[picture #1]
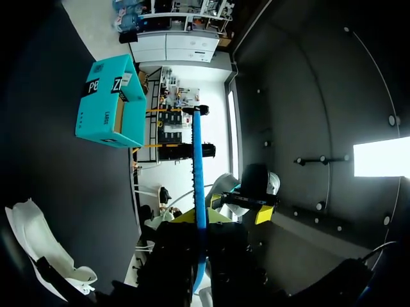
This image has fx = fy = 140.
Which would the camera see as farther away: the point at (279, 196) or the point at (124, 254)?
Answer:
The point at (279, 196)
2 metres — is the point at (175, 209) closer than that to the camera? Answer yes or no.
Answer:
No
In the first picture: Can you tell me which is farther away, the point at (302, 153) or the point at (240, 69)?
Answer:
The point at (240, 69)
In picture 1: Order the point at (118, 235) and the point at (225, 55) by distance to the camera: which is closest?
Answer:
The point at (118, 235)
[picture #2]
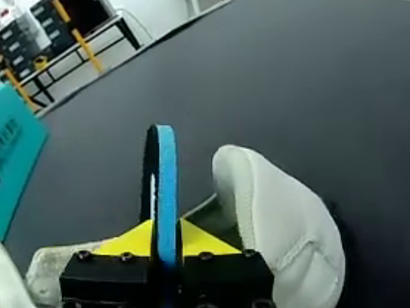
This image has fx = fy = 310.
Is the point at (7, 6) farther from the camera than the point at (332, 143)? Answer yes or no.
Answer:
Yes
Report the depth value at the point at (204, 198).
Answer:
0.28 metres
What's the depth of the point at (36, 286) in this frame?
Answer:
0.12 metres
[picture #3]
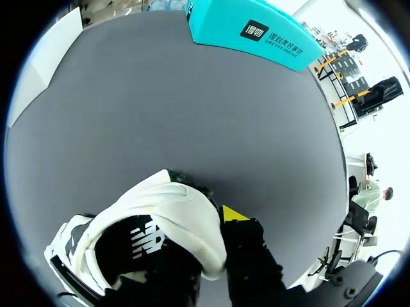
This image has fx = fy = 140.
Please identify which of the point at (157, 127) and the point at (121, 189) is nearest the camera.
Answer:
The point at (121, 189)
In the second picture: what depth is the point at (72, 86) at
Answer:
3.07 metres
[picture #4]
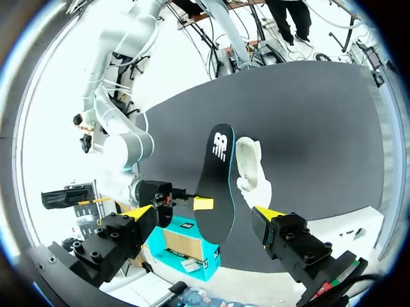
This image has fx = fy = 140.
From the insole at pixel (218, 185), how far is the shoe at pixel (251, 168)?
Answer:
0.20 metres
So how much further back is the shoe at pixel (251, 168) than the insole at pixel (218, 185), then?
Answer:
0.16 metres
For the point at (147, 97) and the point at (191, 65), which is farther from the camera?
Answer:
The point at (147, 97)
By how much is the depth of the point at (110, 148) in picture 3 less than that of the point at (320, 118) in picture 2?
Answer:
0.14 metres
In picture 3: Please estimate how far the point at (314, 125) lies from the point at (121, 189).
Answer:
0.49 metres
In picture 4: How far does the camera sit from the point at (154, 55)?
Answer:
2.08 metres
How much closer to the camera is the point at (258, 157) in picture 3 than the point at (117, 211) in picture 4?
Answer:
2.36 metres
